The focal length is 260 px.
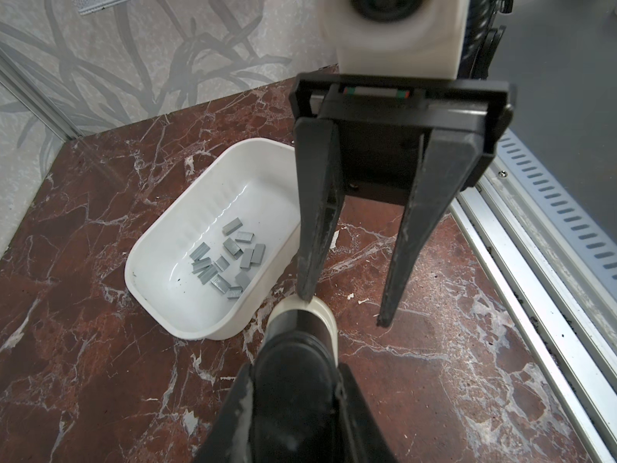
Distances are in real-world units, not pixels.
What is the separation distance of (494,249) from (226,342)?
32.2 centimetres

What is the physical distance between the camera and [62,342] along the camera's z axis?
32.5 cm

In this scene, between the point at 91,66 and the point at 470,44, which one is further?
the point at 91,66

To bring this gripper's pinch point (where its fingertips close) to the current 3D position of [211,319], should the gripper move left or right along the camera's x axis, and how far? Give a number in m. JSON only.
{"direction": "left", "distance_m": 0.111}

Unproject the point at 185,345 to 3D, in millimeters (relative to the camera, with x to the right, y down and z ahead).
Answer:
(-145, 125, 300)

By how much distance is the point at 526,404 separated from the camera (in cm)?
23.1

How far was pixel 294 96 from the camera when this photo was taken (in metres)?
0.136

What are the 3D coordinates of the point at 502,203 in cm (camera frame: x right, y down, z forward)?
(24.0, -3.2, 33.1)

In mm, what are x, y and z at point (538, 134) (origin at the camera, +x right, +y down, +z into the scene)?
(322, -128, 377)

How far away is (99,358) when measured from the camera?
0.307 m

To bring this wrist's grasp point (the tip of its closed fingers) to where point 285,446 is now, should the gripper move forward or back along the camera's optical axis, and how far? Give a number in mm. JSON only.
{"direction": "back", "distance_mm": 18}

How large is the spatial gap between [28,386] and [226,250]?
276 mm

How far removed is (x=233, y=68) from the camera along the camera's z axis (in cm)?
60.1

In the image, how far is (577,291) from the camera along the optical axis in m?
0.267

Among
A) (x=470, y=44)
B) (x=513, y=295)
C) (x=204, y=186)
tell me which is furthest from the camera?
(x=204, y=186)

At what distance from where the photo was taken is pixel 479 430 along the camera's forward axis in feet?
0.743

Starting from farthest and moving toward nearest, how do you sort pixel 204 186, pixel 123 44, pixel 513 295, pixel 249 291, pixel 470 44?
pixel 123 44
pixel 204 186
pixel 513 295
pixel 249 291
pixel 470 44

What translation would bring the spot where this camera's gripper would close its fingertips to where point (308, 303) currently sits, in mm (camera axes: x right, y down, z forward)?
(5, -19, 30)

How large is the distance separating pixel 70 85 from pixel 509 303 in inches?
34.74

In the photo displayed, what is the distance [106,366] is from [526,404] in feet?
1.424

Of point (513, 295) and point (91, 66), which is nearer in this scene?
point (513, 295)

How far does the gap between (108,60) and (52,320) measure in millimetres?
508

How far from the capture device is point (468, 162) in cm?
10.5

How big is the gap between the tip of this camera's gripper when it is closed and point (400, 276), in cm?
5.6

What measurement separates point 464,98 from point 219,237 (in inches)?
12.74

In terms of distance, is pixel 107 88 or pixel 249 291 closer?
pixel 249 291

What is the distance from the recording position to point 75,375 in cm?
30.0
